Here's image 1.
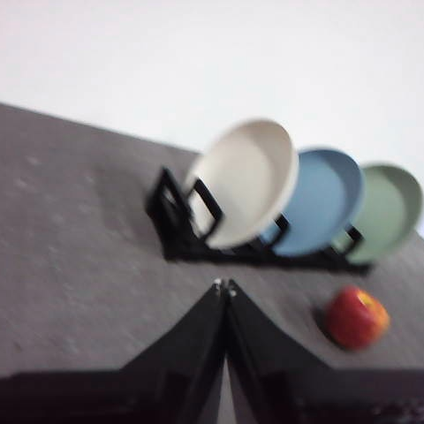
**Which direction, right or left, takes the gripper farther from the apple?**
Left.

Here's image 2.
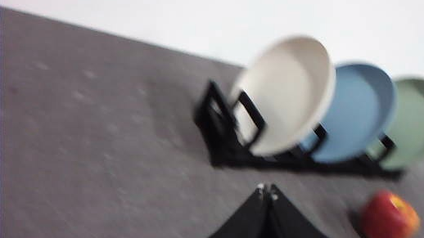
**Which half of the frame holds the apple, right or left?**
Right.

